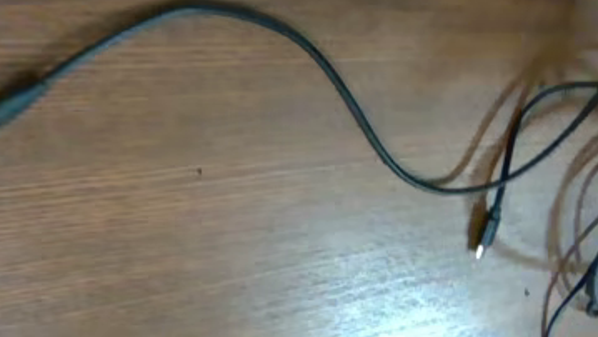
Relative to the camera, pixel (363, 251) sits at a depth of 0.255 meters.
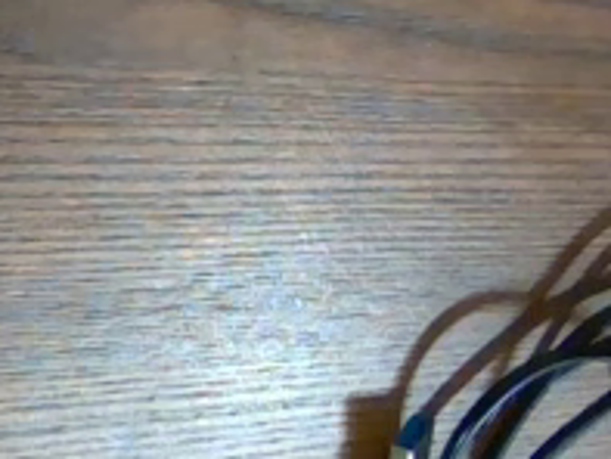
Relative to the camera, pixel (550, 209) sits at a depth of 0.218 meters.
